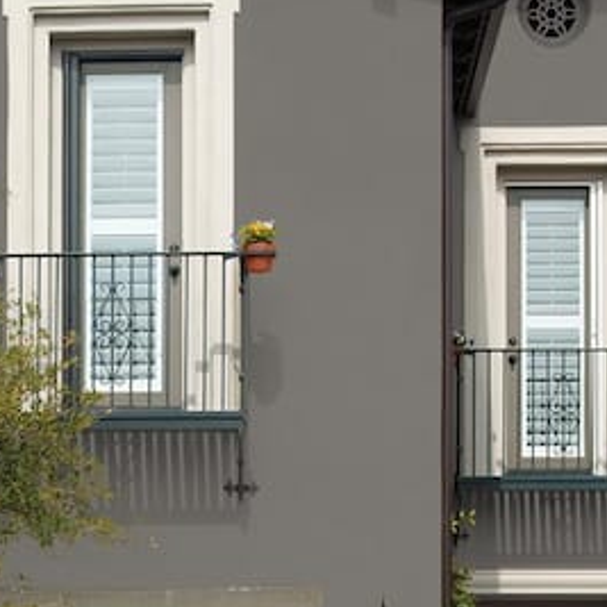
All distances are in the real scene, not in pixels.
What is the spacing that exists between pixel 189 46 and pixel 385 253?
1874 millimetres

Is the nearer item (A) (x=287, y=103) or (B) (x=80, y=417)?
(B) (x=80, y=417)

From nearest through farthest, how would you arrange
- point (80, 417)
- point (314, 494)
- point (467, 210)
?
point (80, 417), point (314, 494), point (467, 210)

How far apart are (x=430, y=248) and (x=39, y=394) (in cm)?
279

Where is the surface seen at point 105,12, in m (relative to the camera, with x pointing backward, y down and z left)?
(-14.21, -1.84, 1.25)

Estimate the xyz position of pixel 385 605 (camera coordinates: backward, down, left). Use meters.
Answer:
(-13.63, 1.85, -0.50)

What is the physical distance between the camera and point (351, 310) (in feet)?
45.3

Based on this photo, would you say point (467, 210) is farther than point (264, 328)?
Yes

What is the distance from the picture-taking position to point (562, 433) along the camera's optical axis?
17466 millimetres

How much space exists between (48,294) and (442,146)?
2.62 metres

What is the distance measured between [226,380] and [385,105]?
6.52 ft

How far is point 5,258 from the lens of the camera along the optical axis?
13.8 m

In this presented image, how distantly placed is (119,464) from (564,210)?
18.6ft

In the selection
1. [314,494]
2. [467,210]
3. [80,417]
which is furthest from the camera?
[467,210]

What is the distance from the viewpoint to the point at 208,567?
13.7m

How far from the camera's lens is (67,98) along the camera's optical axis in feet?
47.0

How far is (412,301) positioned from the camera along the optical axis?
13.8 meters

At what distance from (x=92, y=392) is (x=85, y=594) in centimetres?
167

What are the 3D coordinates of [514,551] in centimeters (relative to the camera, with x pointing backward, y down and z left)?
(-1726, 193, -164)

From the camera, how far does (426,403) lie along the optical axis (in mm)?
13763

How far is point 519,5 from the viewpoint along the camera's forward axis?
59.8 feet

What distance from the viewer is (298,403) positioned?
542 inches
